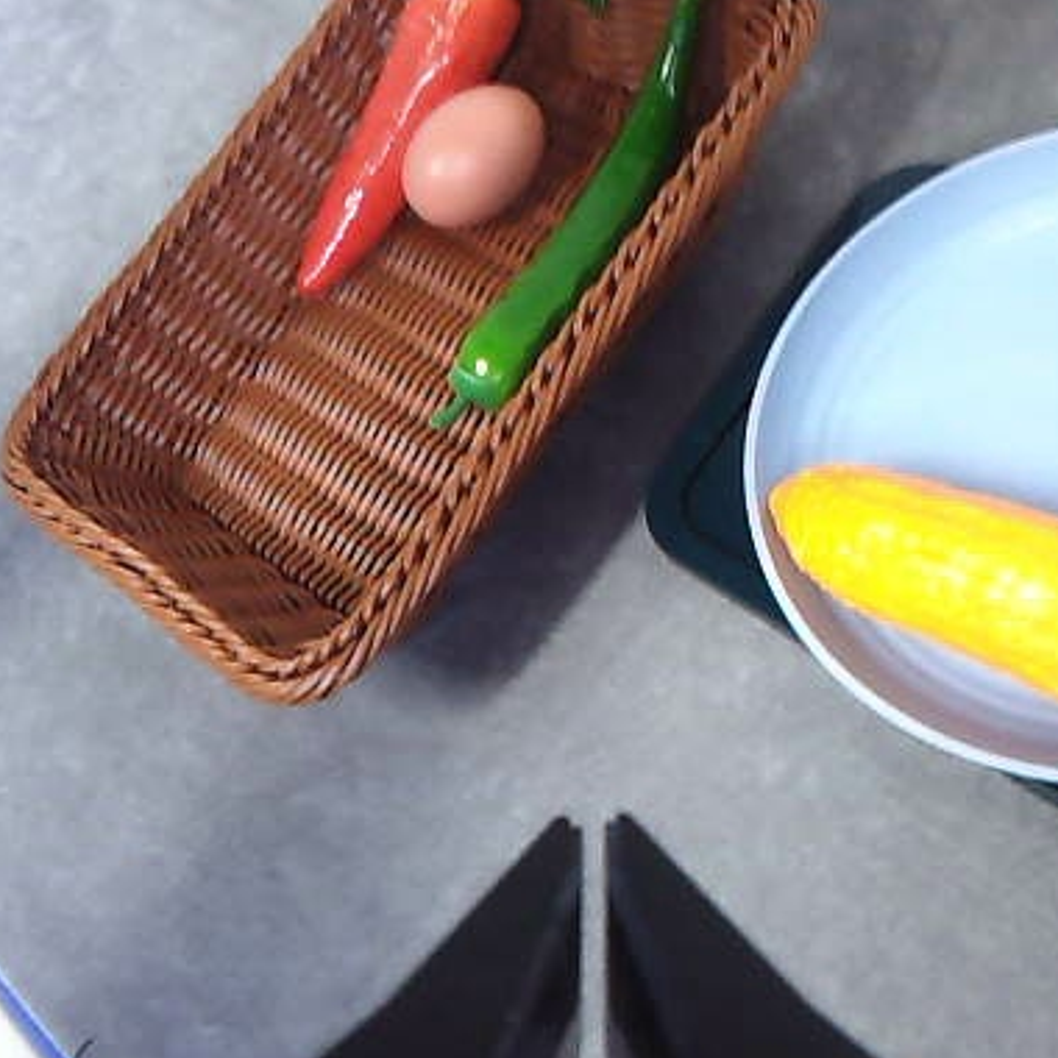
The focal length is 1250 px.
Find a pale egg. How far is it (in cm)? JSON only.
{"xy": [474, 148], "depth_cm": 45.4}
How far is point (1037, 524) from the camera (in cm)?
32.9
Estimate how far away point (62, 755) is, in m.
0.47
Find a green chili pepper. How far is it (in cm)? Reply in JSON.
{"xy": [519, 324], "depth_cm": 41.7}
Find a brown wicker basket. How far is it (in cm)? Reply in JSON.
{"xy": [221, 441], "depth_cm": 49.5}
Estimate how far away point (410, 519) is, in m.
0.45
